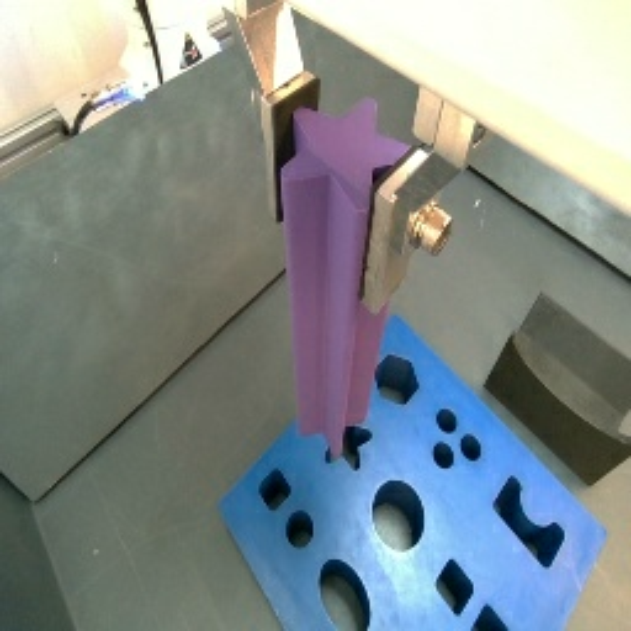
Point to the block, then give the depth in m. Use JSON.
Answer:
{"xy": [417, 506], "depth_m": 0.329}

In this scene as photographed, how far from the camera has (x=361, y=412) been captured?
0.22 meters

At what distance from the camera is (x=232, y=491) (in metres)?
0.33

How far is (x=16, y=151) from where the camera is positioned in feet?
2.15

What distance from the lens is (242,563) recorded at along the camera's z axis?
1.134 ft

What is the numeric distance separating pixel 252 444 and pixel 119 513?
5.28 inches

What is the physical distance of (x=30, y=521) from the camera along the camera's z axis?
0.36 meters

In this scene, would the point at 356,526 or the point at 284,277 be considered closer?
the point at 356,526

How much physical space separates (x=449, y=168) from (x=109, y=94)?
2.496 feet

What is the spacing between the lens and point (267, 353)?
445mm

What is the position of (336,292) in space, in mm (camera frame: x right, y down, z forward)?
(11, -8, 150)

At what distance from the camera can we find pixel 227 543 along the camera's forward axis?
353 mm

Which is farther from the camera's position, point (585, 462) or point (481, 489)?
point (585, 462)

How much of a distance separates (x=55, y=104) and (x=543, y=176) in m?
0.83

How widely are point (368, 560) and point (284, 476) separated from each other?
8.4 centimetres

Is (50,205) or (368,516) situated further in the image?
(50,205)

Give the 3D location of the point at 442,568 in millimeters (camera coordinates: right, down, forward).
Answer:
(104, 145, 296)

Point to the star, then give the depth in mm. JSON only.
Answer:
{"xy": [336, 299], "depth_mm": 152}

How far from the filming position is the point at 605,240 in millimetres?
513
